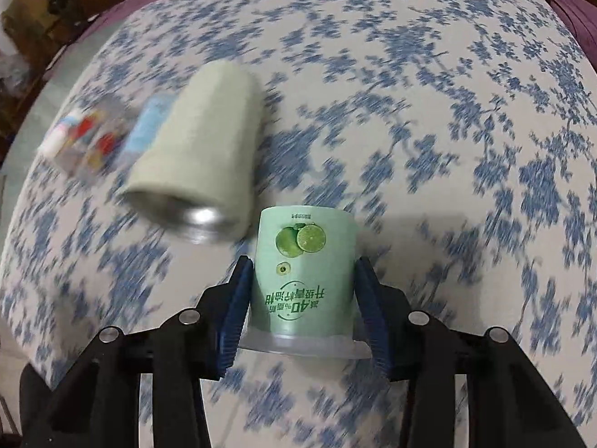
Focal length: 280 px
Input: how wide the green lime-print cup seen at column 305, row 275 is? A rough figure will do.
Output: About 41 millimeters.
Input: How far off is the counter seen at column 464, row 144 from whoever took this picture? A rough figure will do.
Output: About 206 millimeters.
